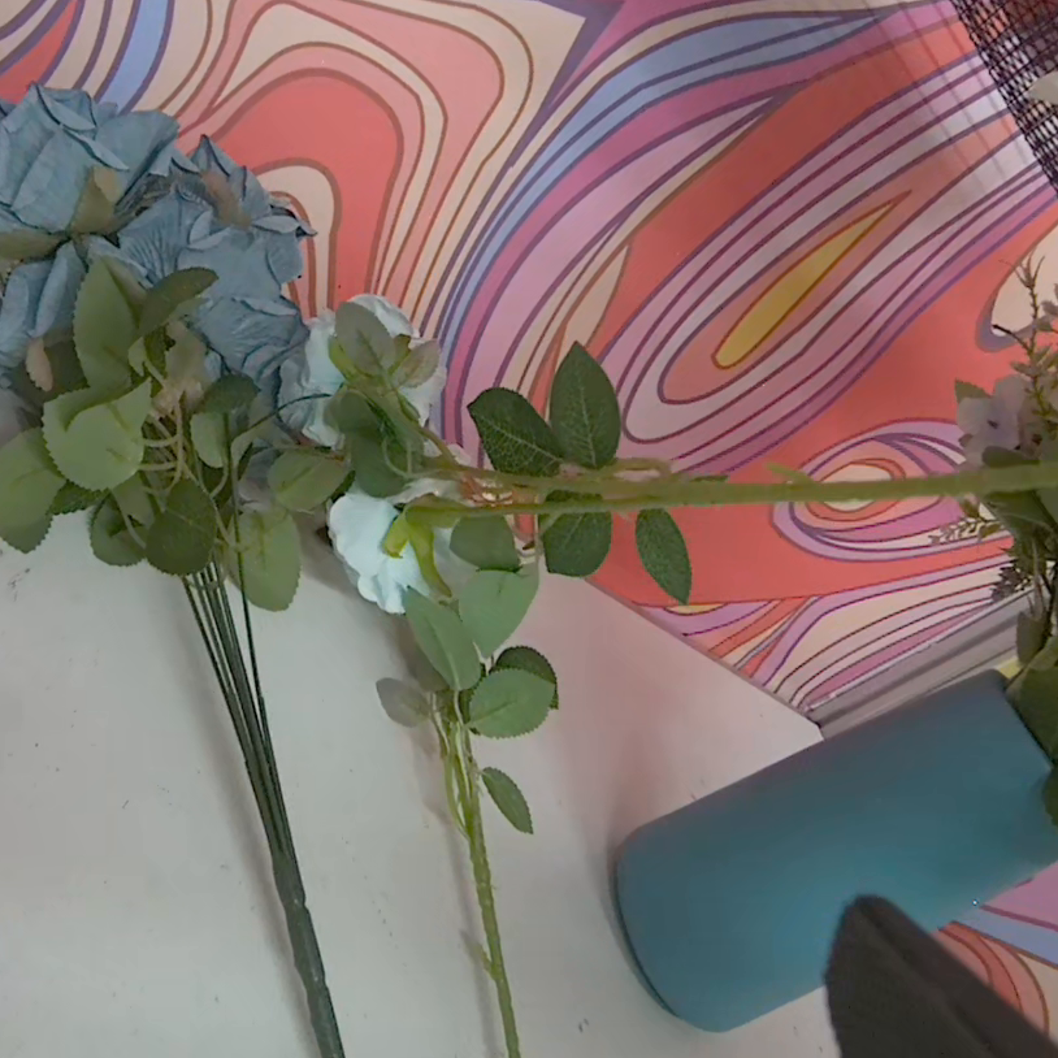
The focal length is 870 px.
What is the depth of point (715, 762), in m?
0.65
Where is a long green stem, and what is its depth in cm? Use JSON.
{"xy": [454, 733], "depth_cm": 43.3}
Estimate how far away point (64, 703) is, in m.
0.31
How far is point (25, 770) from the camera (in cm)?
28.7
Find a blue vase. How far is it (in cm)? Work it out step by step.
Position in the image: (905, 814)
Edge pixels: (631, 954), (1044, 756)
Apparent size = sqrt((1044 - 631)^2 + (954 - 756)^2) = 458 px
Physical size ≈ 20.8 cm
Distance from the camera = focal length * physical size / apparent size = 870 * 20.8 / 458 = 39.5 cm
